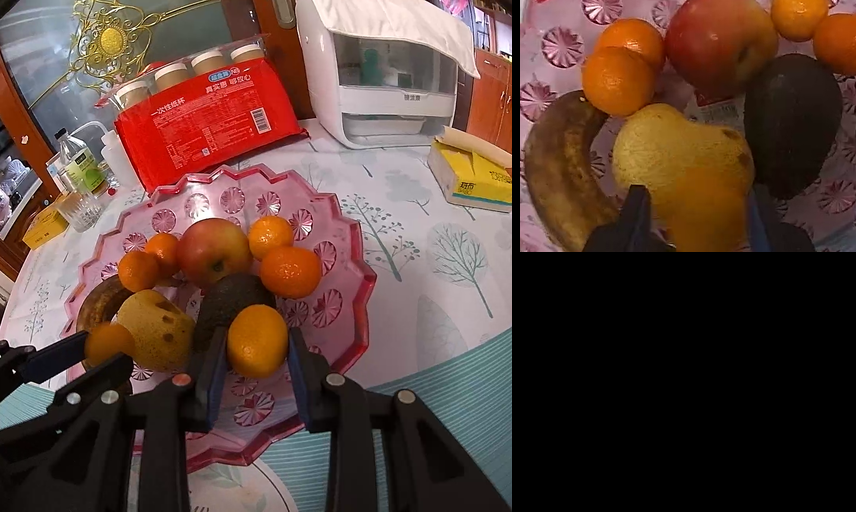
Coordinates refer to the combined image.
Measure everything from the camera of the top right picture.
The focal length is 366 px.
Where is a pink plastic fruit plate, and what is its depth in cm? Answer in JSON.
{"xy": [553, 34], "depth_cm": 22.7}
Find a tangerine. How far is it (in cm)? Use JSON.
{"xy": [704, 225], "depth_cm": 15.4}
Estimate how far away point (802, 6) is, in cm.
21.0
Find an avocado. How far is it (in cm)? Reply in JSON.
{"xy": [789, 130], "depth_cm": 17.9}
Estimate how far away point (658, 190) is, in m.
0.157
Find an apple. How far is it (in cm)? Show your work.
Location: (719, 37)
Opposite edges: (682, 78), (758, 2)
Size in the image = √((758 - 682)² + (78 - 2)²) = 107 px
Real size ≈ 6.6 cm
Distance from the camera = focal length · real size / size in the image = 366 · 6.6 / 107 = 22.6 cm
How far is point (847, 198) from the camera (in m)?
0.179
